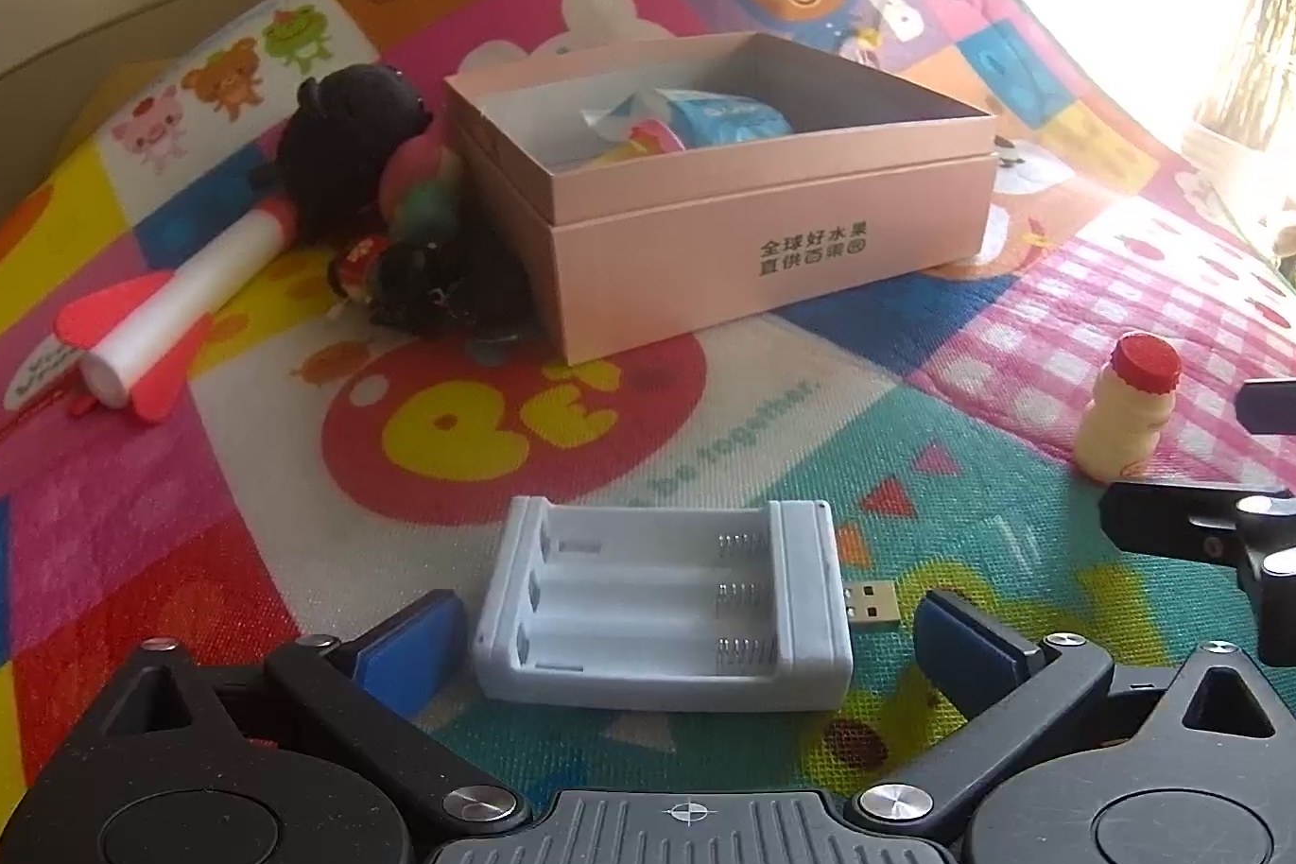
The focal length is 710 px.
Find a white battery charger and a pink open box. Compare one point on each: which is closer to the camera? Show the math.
White battery charger: at (666, 607), depth ≈ 14.1 cm
Pink open box: at (733, 200), depth ≈ 22.5 cm
Compare the depths: 14.1 < 22.5
Closer to the camera: white battery charger
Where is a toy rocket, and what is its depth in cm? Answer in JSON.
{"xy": [175, 295], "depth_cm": 24.3}
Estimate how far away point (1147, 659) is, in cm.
13.9
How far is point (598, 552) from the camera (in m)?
0.158
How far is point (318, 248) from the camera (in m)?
0.324
